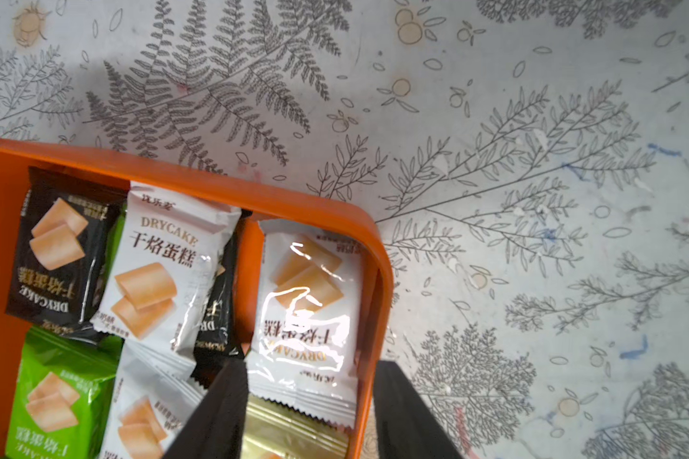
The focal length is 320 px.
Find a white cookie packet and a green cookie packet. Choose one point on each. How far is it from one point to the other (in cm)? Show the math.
White cookie packet: at (153, 403), depth ≈ 15.0 cm
Green cookie packet: at (64, 383), depth ≈ 15.5 cm
Gap across the image ≈ 4.6 cm
Depth gap = 15.5 - 15.0 = 0.5 cm
Straight-line distance = √(gap across the image² + depth gap²) = √(4.6² + 0.5²) = 4.6 cm
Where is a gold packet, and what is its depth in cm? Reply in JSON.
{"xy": [293, 449], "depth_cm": 13.6}
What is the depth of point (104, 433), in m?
0.161
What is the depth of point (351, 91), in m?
0.159
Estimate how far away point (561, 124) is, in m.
0.147
